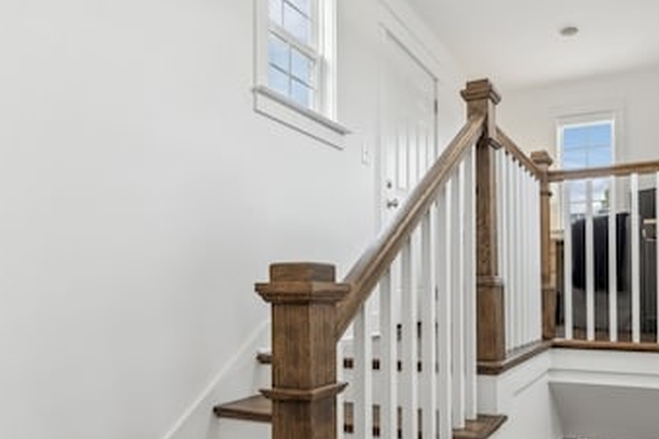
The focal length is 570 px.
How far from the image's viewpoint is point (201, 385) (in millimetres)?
2298

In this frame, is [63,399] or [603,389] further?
[603,389]

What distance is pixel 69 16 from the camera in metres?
2.01

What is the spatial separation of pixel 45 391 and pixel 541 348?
1.87m

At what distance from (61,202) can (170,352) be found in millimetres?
650

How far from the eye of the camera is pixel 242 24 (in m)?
2.72

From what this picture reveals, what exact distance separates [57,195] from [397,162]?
2493mm

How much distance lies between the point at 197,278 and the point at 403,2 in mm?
2824

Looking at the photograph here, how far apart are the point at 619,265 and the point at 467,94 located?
1.77 m

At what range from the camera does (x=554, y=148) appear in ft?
18.0

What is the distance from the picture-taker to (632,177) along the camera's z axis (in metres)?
2.49

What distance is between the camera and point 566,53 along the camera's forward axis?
4.88 metres

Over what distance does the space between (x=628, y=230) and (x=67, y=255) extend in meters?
2.67

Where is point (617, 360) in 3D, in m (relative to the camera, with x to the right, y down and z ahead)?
(1.35, 0.66, 2.42)

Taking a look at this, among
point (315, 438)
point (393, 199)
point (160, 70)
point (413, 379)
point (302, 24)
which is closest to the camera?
point (315, 438)

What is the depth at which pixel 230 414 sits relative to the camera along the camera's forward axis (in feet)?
7.36

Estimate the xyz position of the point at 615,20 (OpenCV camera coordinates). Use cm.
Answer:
(222, -154, 428)

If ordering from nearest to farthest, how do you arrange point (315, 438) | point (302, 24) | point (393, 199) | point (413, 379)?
1. point (315, 438)
2. point (413, 379)
3. point (302, 24)
4. point (393, 199)

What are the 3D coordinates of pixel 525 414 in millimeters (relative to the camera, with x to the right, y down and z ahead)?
(808, 804, 2159)

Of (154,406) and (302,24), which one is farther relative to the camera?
(302,24)

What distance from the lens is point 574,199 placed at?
5.02m

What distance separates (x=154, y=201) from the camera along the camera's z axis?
2.22 m

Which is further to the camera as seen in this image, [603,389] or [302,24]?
[302,24]
